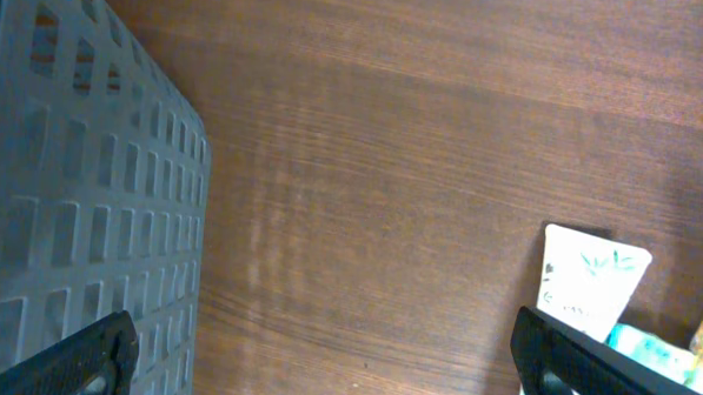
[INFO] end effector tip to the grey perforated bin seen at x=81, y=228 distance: 0.13 meters
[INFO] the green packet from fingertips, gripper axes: right: 0.27 meters; down: 0.18 meters; forward: 0.14 meters
